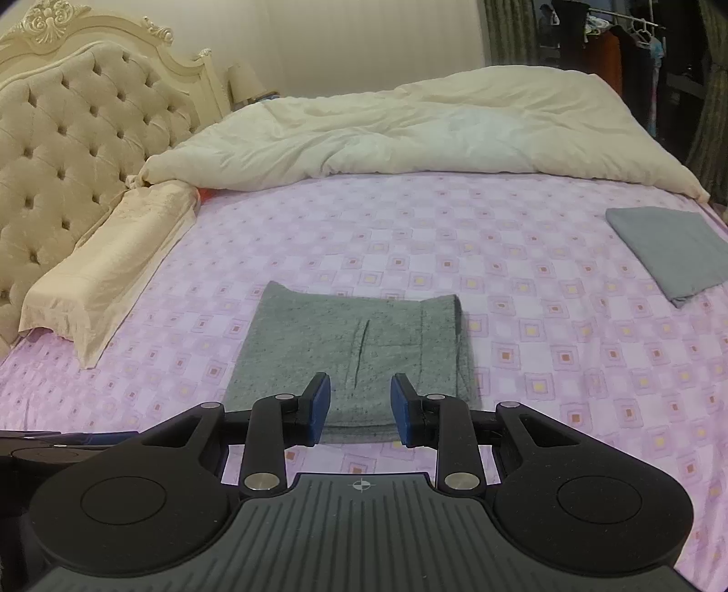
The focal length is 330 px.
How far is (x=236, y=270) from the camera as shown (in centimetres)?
62.7

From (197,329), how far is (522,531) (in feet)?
1.902

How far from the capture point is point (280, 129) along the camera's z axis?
1115 millimetres

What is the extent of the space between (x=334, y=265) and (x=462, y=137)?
1.501 feet

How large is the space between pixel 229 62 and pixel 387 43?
1.083 metres

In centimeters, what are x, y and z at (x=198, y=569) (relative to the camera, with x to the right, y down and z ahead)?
(-2.4, 3.8, 3.6)

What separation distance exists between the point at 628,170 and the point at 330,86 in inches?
88.30

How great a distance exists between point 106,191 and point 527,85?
1508 millimetres

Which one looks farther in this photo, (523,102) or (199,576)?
(523,102)

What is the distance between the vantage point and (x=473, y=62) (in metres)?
1.770

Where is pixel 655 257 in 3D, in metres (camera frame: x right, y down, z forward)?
(0.468, -0.084, 0.394)

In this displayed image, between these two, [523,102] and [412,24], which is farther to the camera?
[412,24]

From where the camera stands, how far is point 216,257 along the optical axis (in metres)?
0.688

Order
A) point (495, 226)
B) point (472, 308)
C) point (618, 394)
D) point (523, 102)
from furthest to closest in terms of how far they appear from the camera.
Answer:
point (523, 102) > point (495, 226) > point (472, 308) > point (618, 394)

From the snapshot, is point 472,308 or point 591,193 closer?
point 472,308

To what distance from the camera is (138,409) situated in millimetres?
438

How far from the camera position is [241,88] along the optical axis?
1852mm

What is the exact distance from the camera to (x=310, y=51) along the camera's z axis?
1.971 m

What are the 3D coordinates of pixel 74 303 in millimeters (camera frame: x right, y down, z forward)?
(-651, -18, 581)

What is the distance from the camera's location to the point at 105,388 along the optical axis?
49.0cm

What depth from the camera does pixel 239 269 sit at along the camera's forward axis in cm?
62.9

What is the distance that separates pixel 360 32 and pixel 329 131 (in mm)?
1635

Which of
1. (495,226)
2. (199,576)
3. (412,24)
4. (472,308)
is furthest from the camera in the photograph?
(412,24)
